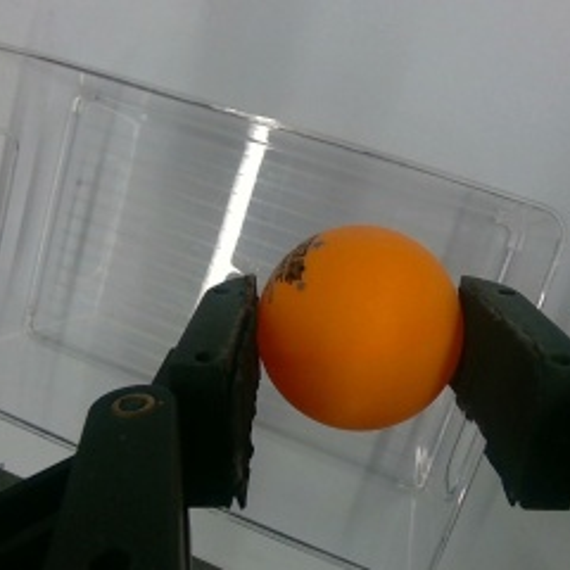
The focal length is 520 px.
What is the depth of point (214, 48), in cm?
27.6
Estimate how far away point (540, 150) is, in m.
0.248
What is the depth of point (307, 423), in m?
0.289
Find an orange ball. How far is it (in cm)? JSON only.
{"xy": [359, 326], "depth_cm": 7.5}
